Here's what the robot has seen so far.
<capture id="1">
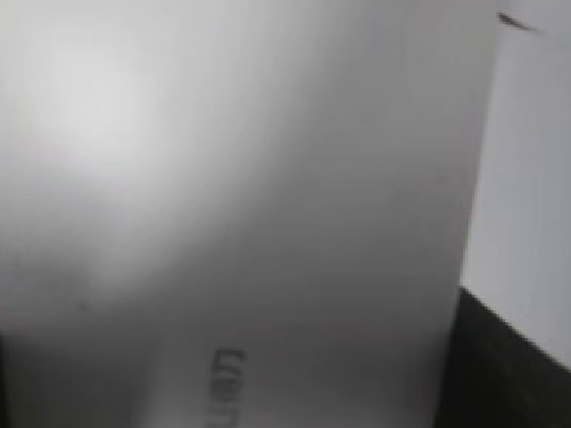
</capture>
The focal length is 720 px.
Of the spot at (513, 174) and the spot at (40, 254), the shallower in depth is the spot at (40, 254).
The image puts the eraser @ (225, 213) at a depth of 90 mm.
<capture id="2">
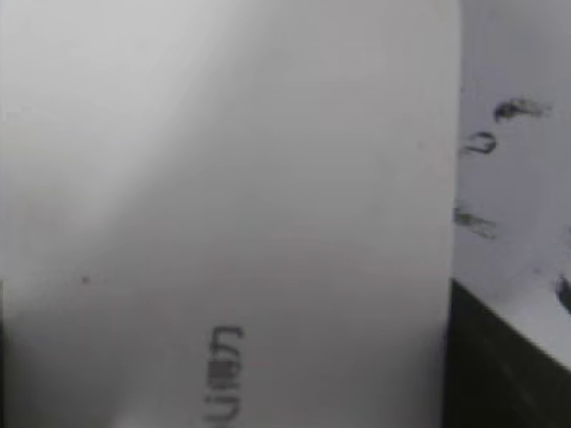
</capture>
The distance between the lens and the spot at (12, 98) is 88 mm.
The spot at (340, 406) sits 97 mm from the camera.
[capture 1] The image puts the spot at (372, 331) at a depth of 98 mm.
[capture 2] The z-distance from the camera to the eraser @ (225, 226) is 92 mm.
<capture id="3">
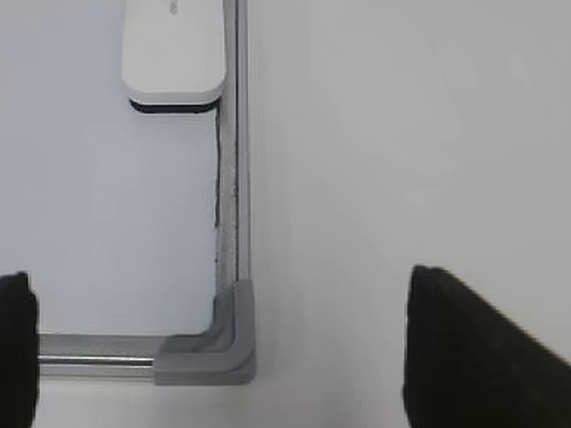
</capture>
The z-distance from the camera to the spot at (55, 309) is 350 mm.
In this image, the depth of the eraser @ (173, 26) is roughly 460 mm.
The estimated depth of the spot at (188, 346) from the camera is 340 mm.
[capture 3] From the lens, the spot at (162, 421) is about 332 mm away.
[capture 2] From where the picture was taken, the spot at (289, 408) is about 96 mm away.
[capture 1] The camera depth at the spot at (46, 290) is 93 mm.
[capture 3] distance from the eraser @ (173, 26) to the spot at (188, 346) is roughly 221 mm
